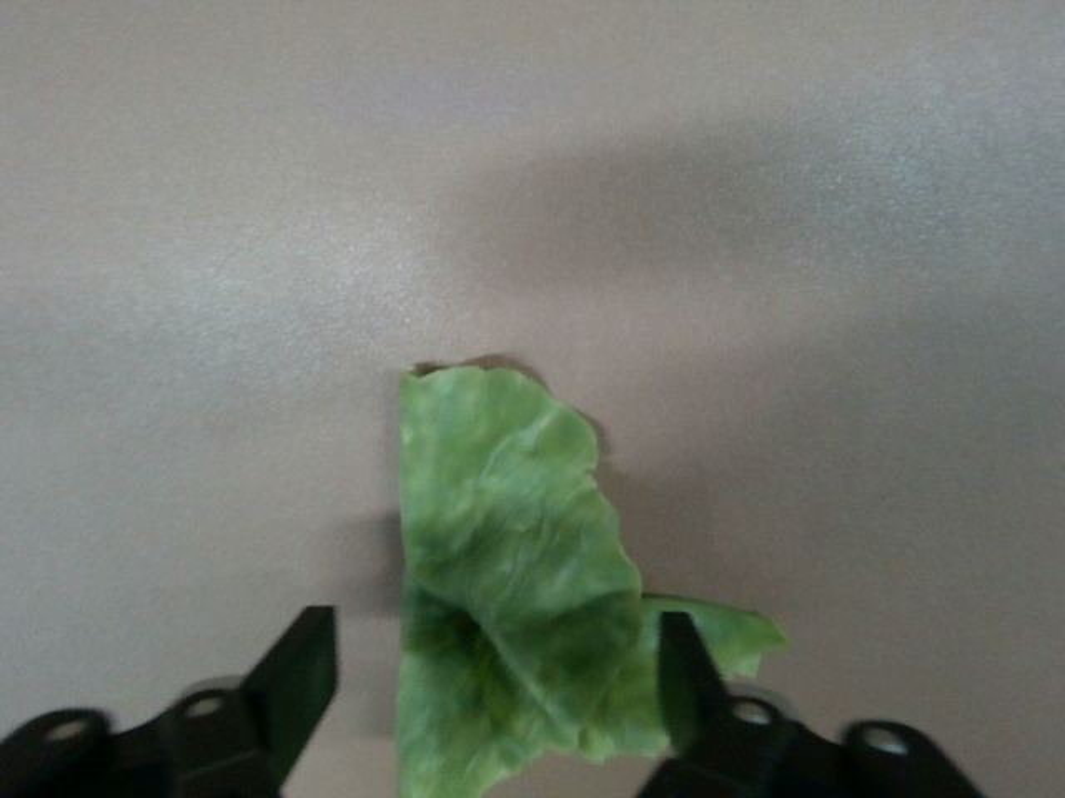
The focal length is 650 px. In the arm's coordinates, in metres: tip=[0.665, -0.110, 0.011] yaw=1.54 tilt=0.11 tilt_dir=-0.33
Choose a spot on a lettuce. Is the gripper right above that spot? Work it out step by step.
Lettuce: at (508, 582)
Going straight down, the gripper lands at: (497, 649)
Offset right in the picture ≈ 0.003 m
Offset up in the picture ≈ 0.019 m
Picture right, in the arm's axes = (cos(yaw), sin(yaw)) = (cos(1.54), sin(1.54)) = (0.031, 1.000)
Picture up, in the arm's axes = (-sin(yaw), cos(yaw)) = (-1.000, 0.031)
Move = offset right × picture right + offset up × picture up = 0.003 × (0.031, 1.000) + 0.019 × (-1.000, 0.031) = (-0.019, 0.004) m
Target = tip + move = (0.665, -0.110) + (-0.019, 0.004) = (0.646, -0.106) m
Distance to move = √((-0.019)² + 0.004²) = 0.019 m
Lined up (within 0.02 m)? 0.019 < 0.02, so yes
